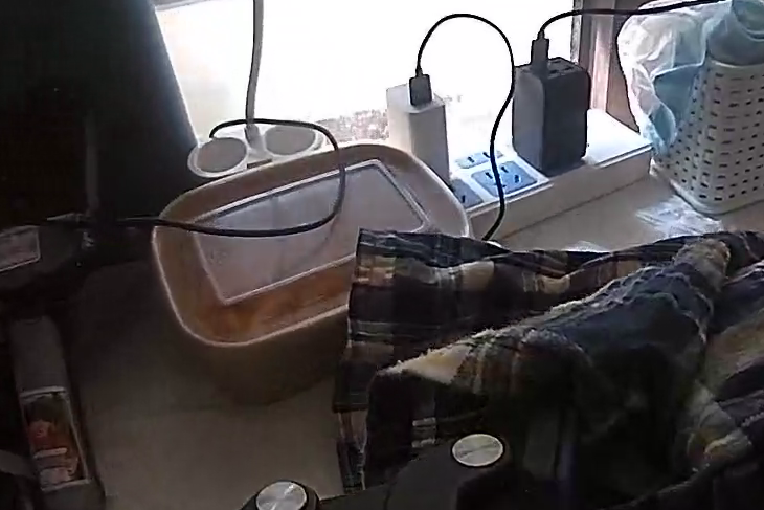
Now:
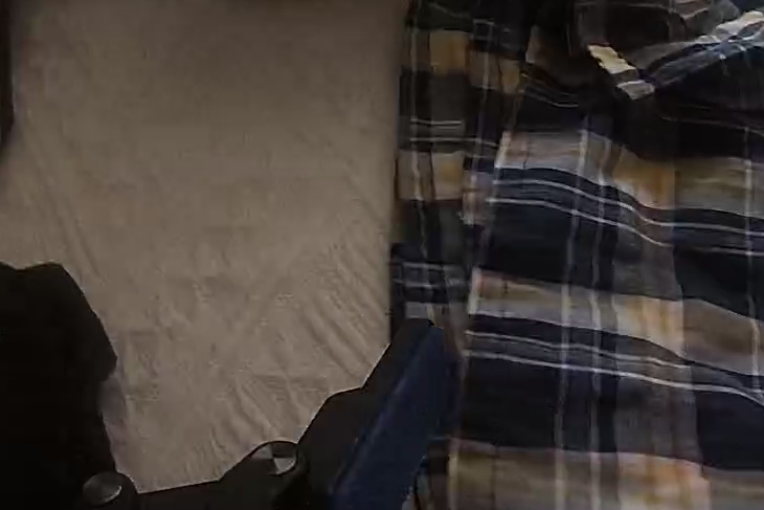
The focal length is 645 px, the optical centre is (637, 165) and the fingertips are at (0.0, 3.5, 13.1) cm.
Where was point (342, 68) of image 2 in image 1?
[303, 446]
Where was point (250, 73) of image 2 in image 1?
[249, 456]
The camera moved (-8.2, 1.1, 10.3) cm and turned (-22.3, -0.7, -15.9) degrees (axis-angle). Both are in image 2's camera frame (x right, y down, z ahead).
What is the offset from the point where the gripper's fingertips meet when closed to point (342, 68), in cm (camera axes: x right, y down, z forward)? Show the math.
In image 1: (303, 446)
Lens distortion: too large to triangulate
Depth by eye ≈ 17.5 cm
Right of the camera ≈ -8.7 cm
Down from the camera ≈ -2.9 cm
Offset = (right, down, depth) - fingertips = (-8.7, -2.9, 17.5) - (0.0, 3.5, 13.1) = (-8.7, -6.4, 4.4) cm
If I closed now, would that point be between the fingertips? no
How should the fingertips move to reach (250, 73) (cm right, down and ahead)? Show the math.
In image 1: (249, 456)
Lens distortion: too large to triangulate
Depth by eye ≈ 16.3 cm
Right of the camera ≈ -11.3 cm
Down from the camera ≈ -2.7 cm
Offset = (right, down, depth) - fingertips = (-11.3, -2.7, 16.3) - (0.0, 3.5, 13.1) = (-11.3, -6.2, 3.2) cm
If I closed now, would that point be between the fingertips? no
